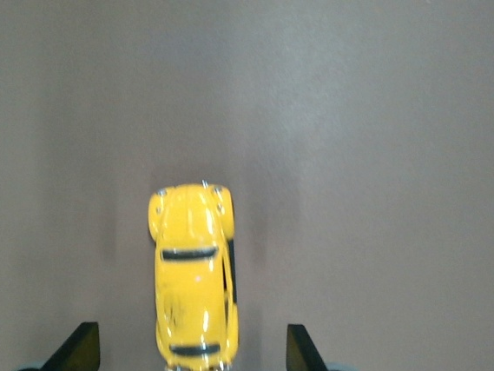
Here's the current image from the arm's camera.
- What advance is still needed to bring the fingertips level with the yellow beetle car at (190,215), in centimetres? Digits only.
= 1.5
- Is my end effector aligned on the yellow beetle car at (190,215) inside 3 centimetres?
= nope
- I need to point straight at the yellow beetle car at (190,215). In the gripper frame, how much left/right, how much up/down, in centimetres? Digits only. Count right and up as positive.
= (-0.3, 5.6)
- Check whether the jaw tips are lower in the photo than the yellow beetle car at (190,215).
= yep
